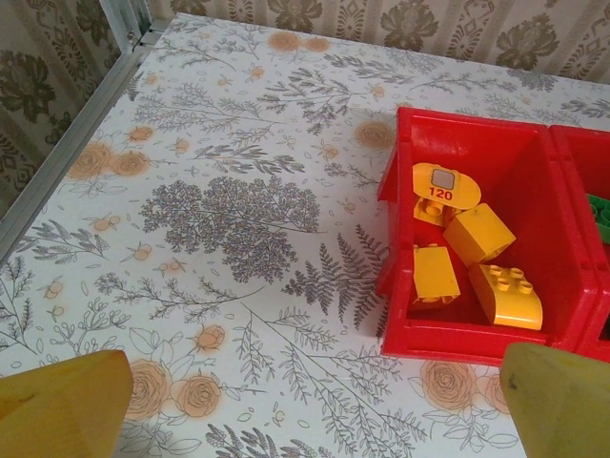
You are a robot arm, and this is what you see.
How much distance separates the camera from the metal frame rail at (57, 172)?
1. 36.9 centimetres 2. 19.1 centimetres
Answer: 1
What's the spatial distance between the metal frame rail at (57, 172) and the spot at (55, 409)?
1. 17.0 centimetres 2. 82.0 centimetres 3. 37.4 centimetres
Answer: 3
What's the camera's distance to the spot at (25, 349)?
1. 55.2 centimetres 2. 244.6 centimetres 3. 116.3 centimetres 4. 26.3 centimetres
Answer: 4
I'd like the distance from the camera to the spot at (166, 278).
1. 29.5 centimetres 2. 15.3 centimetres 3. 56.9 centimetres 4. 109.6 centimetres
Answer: 1
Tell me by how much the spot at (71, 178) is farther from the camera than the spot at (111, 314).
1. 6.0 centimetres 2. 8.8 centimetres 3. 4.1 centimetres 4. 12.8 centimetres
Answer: 1
